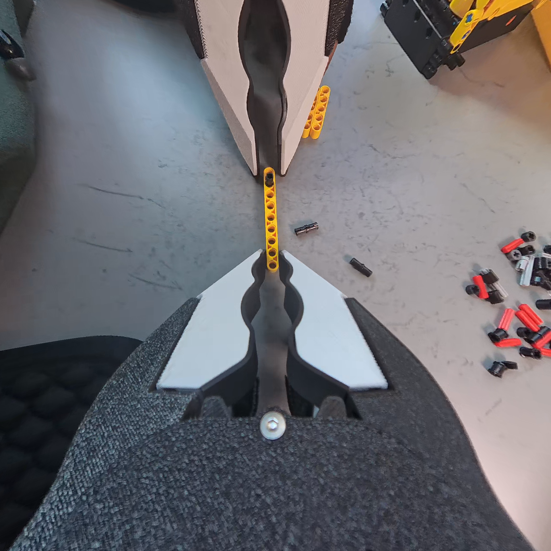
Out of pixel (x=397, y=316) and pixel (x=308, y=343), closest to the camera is pixel (x=308, y=343).
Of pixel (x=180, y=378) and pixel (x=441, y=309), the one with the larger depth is pixel (x=441, y=309).
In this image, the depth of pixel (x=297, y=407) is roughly 14.1 centimetres.
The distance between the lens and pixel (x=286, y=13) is 11.2 centimetres.
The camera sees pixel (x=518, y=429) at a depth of 14.9 centimetres.
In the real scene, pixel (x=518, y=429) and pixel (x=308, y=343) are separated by 18.1 centimetres, point to point.
